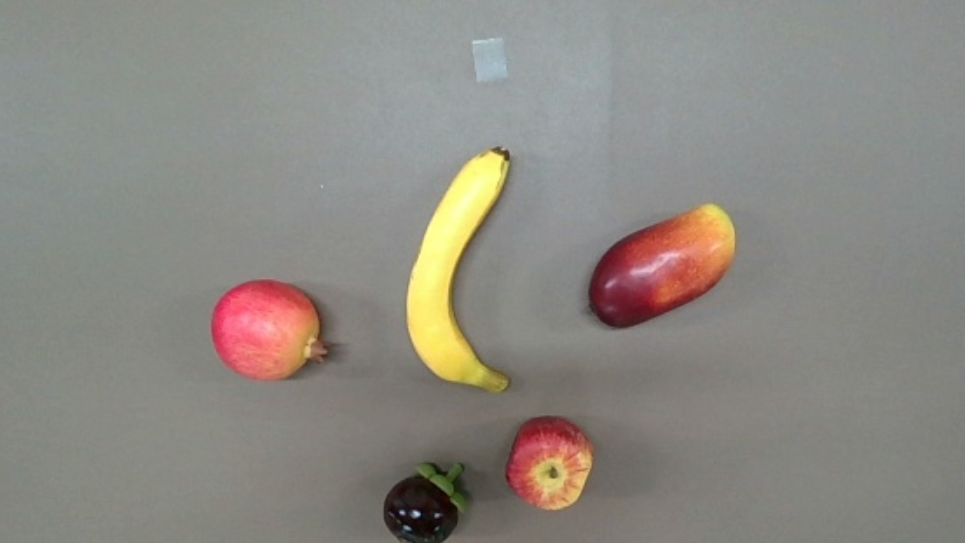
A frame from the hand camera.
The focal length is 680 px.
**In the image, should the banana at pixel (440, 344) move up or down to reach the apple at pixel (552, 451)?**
down

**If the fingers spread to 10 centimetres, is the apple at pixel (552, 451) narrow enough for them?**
Yes

